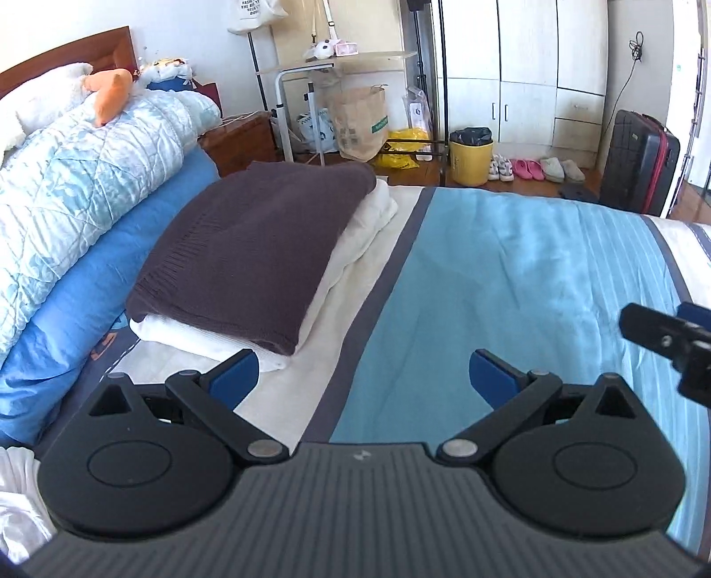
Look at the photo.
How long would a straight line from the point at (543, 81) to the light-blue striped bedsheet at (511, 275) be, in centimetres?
170.6

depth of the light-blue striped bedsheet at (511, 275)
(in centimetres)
47.7

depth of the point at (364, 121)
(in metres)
1.488

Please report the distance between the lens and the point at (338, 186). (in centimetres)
46.8

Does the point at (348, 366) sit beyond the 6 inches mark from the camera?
Yes.

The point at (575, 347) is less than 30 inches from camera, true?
Yes.

